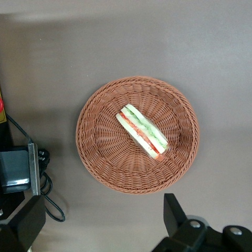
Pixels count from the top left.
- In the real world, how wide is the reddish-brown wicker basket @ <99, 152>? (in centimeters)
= 29.1
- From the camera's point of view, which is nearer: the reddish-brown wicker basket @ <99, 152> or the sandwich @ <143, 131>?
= sandwich
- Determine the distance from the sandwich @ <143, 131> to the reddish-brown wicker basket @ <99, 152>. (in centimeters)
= 16.0
